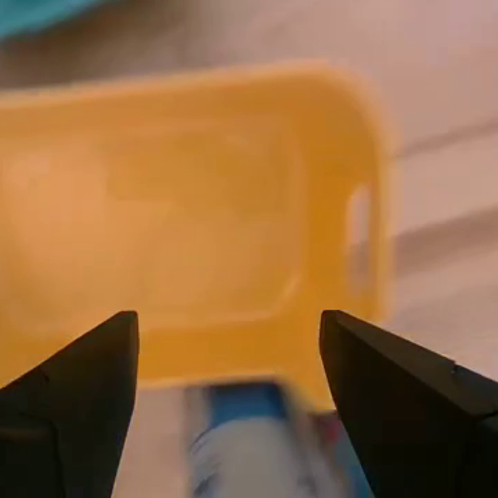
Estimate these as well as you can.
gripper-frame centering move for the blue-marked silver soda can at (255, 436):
2.1cm right, 9.3cm down.
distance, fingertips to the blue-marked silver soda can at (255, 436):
11.6cm.
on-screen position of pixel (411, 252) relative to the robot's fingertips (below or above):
Above.
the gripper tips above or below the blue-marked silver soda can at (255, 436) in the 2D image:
Above.
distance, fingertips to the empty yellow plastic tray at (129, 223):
15.2cm.
